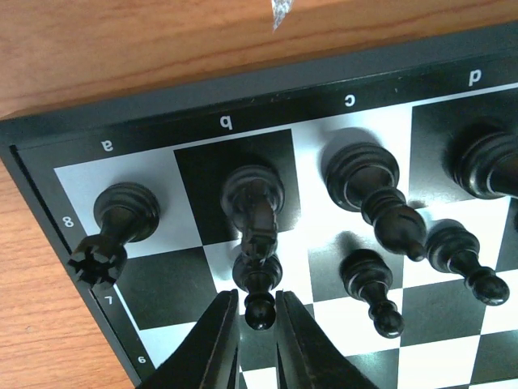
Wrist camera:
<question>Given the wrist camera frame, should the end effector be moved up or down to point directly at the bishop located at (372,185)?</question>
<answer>It's up.</answer>
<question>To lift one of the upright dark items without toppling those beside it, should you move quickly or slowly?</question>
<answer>Slowly</answer>
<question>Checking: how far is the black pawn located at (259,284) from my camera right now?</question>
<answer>Around 0.092 metres.</answer>
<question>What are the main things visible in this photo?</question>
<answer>Chess pieces, chessboard, wooden surface, gripper fingers</answer>
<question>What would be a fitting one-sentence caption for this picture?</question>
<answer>A dark gripper reaches over black chess pieces standing on a board.</answer>
